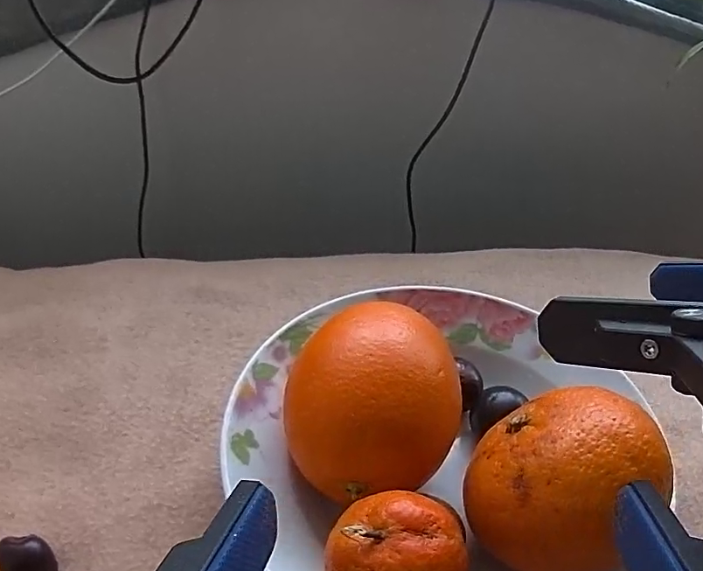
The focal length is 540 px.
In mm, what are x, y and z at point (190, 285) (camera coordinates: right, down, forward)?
(-91, -1, 295)

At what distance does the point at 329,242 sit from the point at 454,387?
0.31 metres

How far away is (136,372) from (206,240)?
230 millimetres

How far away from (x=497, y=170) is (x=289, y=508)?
375 millimetres

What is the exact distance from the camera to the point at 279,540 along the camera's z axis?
0.515 feet

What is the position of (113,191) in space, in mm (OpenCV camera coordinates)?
(-200, -81, 414)

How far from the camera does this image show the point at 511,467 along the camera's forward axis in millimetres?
151

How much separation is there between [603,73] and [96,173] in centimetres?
44.3

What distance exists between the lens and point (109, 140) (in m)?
0.39

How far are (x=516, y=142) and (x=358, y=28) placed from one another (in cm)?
17.4

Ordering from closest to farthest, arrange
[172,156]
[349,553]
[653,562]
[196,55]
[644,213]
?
[653,562]
[349,553]
[196,55]
[172,156]
[644,213]

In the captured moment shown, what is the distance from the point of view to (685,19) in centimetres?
40.3

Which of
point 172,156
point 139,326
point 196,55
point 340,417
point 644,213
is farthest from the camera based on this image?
point 644,213

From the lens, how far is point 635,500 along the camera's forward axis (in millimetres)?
92

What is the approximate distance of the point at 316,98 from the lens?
1.321ft

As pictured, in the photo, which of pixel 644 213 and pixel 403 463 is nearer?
pixel 403 463

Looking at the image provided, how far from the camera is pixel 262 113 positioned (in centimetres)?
40.2

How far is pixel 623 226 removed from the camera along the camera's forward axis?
0.53m

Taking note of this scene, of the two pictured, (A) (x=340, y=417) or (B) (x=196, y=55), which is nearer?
(A) (x=340, y=417)

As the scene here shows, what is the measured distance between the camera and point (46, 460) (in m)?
0.20

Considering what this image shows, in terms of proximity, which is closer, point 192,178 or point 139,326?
point 139,326

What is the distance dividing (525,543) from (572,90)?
1.346 feet

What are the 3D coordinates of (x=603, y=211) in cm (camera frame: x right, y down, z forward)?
(25.8, -8.3, 51.2)
